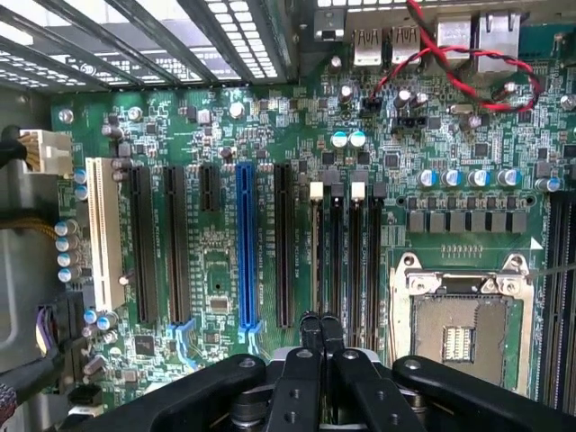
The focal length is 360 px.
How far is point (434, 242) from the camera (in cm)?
19.2
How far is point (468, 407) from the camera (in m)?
0.086
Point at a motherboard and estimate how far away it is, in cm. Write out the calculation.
Position in the image: (232, 211)
Opposite edges: (63, 234), (548, 221)
Size in the image = sqrt((548 - 63)^2 + (234 - 221)^2) = 485 px
Physical size: about 26.9 cm
Depth = focal length * physical size / size in the image = 360 * 26.9 / 485 = 20.0 cm
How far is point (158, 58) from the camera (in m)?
0.155
